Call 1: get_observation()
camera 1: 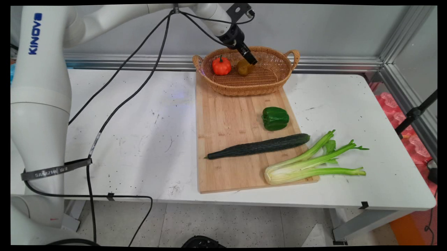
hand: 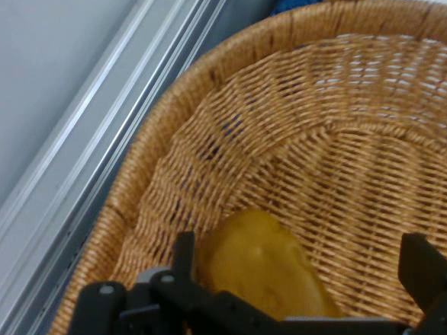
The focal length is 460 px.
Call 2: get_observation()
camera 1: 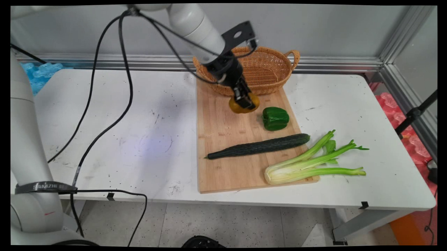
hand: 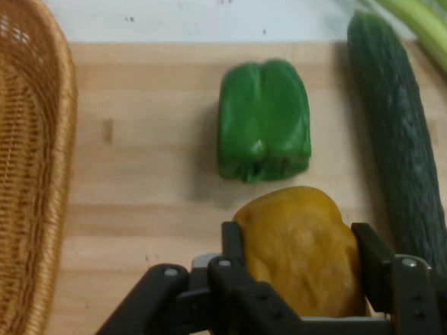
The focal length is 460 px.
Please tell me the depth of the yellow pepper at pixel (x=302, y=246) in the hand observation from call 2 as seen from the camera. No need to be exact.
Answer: 16 centimetres.
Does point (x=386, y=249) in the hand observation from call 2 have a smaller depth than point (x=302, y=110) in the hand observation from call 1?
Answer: Yes.
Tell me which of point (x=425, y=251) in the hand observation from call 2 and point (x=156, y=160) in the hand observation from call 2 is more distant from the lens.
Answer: Point (x=156, y=160) in the hand observation from call 2.
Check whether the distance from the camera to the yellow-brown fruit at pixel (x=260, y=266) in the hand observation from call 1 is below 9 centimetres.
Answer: No.
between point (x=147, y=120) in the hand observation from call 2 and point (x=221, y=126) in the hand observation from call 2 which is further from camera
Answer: Point (x=147, y=120) in the hand observation from call 2.
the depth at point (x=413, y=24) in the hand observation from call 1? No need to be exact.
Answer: 26 centimetres.
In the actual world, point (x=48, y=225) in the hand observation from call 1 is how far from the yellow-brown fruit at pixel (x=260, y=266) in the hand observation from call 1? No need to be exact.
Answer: 21 centimetres.
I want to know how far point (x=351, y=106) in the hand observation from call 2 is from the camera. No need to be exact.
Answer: 36 centimetres.
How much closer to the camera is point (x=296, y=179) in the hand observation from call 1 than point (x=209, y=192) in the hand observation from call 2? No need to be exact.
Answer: 5 centimetres.
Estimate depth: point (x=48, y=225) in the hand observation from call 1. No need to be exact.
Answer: 37 centimetres.
